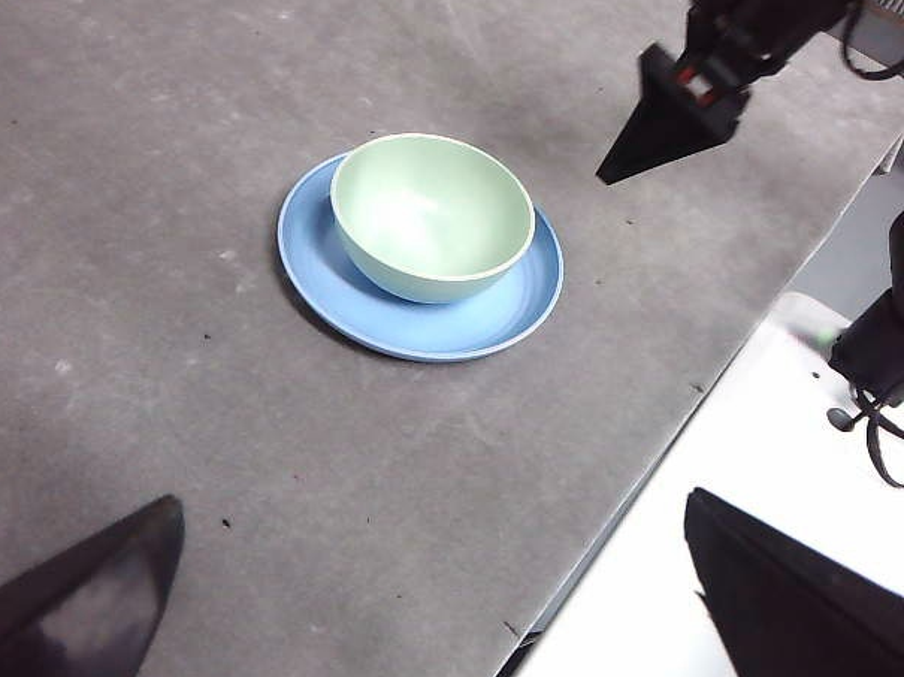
Depth of the green bowl @ column 434, row 215 from the viewer? The camera is 509 mm from the green bowl @ column 434, row 215.
What lateral offset separates the green bowl @ column 434, row 215 from the gripper's fingertips? My estimate is 3 mm to the left.
Give the lateral move that would center the gripper on the blue plate @ column 487, row 323. 34 mm to the right.
